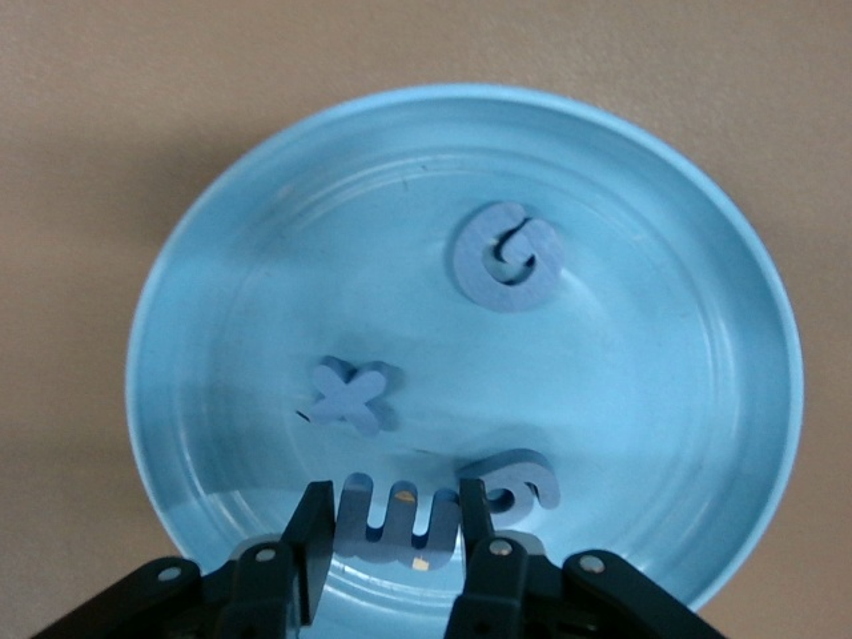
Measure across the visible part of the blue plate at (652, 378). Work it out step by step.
True span ≈ 18.3 cm
Edge pixels: (137, 312), (801, 361)
Span in the image = √((801 − 137)² + (361 − 312)²) = 666 px
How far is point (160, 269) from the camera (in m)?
0.140
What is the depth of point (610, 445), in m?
0.174
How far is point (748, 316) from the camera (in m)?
0.143
